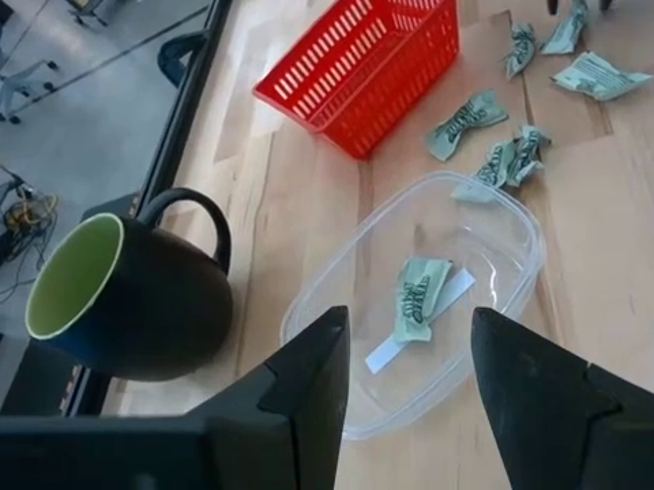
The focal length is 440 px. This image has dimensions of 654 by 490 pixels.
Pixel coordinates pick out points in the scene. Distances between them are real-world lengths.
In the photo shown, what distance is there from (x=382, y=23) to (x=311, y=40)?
0.235 feet

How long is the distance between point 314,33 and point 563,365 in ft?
1.221

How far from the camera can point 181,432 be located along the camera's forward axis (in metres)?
0.036

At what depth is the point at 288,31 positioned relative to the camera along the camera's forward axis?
0.513 m

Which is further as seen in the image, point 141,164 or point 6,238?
point 6,238

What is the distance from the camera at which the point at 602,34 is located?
28.7cm

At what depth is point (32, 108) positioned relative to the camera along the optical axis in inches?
145.33

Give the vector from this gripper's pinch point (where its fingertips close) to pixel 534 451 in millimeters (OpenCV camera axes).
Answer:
(14, 15, -37)

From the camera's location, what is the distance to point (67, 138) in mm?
3032

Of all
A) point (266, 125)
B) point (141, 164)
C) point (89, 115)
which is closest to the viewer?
point (266, 125)

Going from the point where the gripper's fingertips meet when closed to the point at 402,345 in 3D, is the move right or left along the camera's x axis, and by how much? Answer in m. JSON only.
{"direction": "right", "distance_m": 0.024}

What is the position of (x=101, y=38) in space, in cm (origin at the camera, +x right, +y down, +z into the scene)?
(-175.8, -162.3, 365.2)

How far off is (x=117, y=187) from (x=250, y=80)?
2.118m

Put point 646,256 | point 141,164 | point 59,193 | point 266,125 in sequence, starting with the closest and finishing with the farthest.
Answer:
point 646,256, point 266,125, point 141,164, point 59,193

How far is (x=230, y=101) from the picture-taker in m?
0.505

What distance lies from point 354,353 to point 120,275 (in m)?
0.145

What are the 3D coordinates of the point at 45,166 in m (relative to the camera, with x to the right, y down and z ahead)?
(-1.780, -0.498, 2.990)

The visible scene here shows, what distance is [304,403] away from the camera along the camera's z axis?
0.208 ft

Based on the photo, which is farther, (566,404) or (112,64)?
(112,64)

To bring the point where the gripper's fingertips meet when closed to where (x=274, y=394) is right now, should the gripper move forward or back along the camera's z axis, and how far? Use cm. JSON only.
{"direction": "back", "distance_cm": 4.3}

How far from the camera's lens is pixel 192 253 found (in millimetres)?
319

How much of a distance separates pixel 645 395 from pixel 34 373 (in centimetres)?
240.0

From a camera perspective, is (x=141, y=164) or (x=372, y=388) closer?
(x=372, y=388)

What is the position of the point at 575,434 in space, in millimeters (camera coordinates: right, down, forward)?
(35, 27, 58)

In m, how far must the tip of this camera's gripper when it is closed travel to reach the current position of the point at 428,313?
0.151

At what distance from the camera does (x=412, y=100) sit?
34.4 centimetres

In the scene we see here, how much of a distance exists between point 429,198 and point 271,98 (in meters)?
0.170
